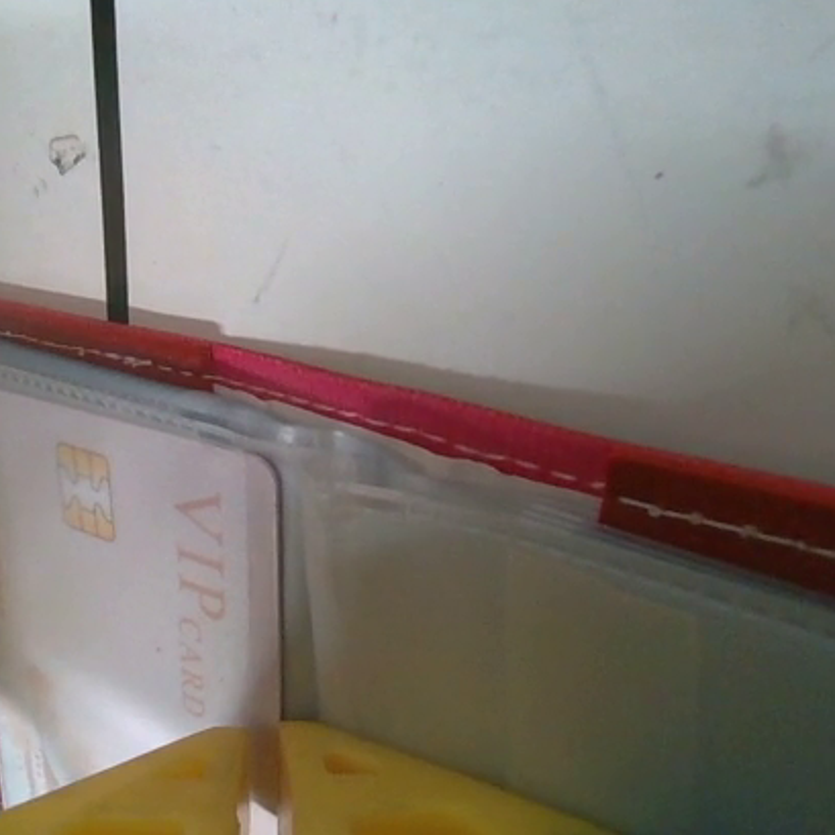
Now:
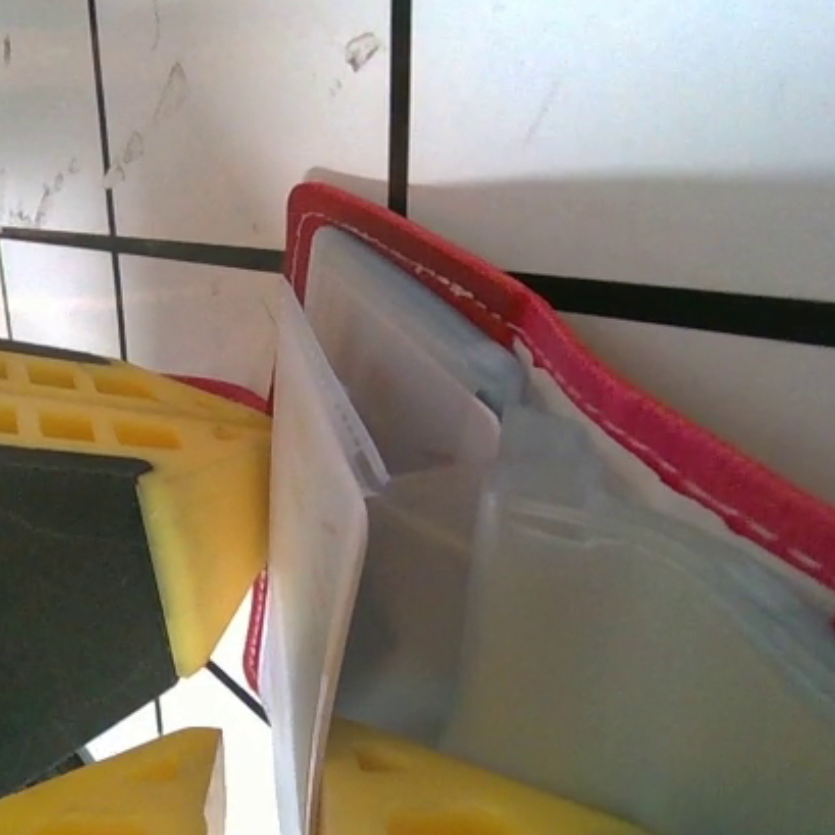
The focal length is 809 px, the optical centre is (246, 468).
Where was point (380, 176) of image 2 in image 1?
[99, 297]
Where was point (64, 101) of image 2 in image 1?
out of view
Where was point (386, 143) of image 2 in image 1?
[103, 263]
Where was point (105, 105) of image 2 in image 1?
out of view
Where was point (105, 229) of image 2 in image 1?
out of view
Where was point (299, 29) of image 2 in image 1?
out of view
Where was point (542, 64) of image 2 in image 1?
[266, 221]
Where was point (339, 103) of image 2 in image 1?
[47, 204]
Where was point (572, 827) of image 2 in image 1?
on the gripper
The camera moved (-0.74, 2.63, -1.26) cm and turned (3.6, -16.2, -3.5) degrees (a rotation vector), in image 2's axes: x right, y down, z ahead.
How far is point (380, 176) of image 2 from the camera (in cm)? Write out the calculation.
Match in image 1: (99, 297)
Lens distortion: small
Without the rotation = (99, 297) rotated by (-3.6, 16.2, 3.5) degrees = (339, 350)
Disparity in y = 350 − 176 = 174 px
Pixels from centre = 350 − 468 = -118 px
Depth = (focal length × move down − pixels from centre × move ahead) / disparity = (809 × 2.63 − (-118) × (-1.26)) / 174 = (2127.67 − 148.68) / 174 = 1978.99 / 174 = 11.4 cm
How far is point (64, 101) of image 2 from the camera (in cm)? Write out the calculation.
Match in image 1: out of view, so can't triangulate
Depth ≈ 20.1 cm
